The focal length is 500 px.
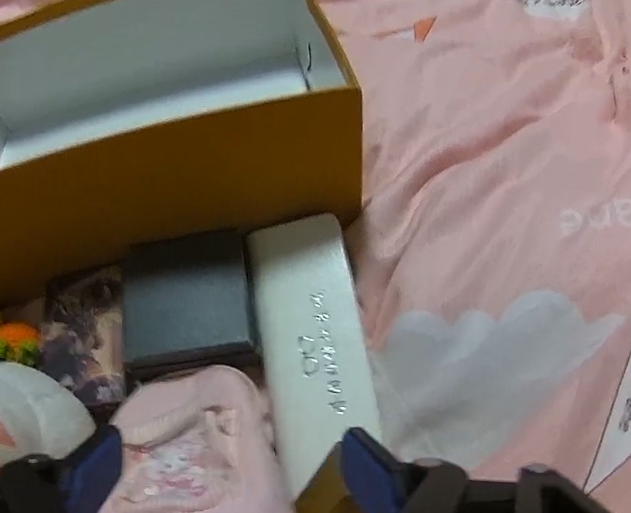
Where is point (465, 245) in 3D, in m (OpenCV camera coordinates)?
(0.078, -0.007, 0.256)

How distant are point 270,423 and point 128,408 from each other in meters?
0.07

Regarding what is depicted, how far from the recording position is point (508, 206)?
0.860 ft

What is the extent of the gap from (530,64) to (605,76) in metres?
0.09

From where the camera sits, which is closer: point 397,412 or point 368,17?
point 397,412

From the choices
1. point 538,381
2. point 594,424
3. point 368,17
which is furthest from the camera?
point 368,17

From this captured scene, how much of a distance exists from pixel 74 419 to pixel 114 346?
65mm

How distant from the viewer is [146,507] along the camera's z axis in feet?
0.59

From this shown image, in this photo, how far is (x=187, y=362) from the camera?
259 mm

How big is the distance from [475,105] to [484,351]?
194 millimetres

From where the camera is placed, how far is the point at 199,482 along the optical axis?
18.7 cm

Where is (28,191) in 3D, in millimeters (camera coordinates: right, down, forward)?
(-147, -38, 233)

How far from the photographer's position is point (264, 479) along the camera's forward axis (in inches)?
7.39

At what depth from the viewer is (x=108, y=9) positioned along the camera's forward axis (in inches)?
14.07

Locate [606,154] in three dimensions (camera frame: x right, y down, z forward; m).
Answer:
(0.208, -0.077, 0.312)

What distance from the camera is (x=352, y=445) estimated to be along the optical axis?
0.12m

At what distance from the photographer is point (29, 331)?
0.895 ft

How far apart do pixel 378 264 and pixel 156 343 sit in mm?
127

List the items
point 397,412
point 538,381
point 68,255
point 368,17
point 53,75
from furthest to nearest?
point 368,17, point 53,75, point 68,255, point 397,412, point 538,381

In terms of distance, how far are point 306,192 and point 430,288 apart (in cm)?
8.7

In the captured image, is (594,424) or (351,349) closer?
(594,424)

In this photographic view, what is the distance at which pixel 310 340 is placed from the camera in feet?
0.86

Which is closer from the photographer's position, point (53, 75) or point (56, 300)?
point (56, 300)
